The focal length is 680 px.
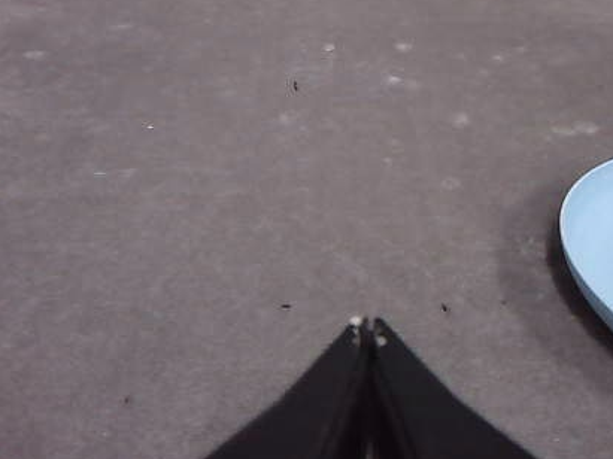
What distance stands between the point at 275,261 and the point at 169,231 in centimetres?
6.2

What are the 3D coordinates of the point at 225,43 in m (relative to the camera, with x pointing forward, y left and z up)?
(0.585, 0.069, 0.160)

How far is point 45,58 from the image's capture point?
1.849 ft

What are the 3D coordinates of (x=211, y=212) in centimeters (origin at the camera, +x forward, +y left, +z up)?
(37.6, 5.2, 1.0)

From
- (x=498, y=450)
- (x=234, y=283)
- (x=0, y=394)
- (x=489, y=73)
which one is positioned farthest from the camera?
(x=489, y=73)

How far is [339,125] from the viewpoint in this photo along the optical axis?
45.8cm

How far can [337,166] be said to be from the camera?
1.360 ft

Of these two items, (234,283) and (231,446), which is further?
(234,283)

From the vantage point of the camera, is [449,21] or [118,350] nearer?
[118,350]

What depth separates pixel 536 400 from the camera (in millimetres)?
264

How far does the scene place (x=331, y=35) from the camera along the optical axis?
60.4cm

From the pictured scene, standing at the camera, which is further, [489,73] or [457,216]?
[489,73]

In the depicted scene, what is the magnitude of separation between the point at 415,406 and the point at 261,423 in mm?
21

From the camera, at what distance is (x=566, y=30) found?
1.990ft

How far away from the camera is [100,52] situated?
0.572 metres

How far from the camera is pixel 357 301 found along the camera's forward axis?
1.031 ft

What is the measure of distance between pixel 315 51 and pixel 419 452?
51.9 cm

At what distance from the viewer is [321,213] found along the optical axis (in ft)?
1.221

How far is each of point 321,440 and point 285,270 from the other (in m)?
0.248

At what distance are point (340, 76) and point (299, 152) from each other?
12.6cm

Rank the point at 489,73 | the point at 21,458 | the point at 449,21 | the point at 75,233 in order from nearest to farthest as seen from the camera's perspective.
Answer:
the point at 21,458, the point at 75,233, the point at 489,73, the point at 449,21

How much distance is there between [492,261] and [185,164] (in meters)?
0.195

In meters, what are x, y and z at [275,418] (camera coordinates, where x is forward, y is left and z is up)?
(0.093, 0.004, -0.025)
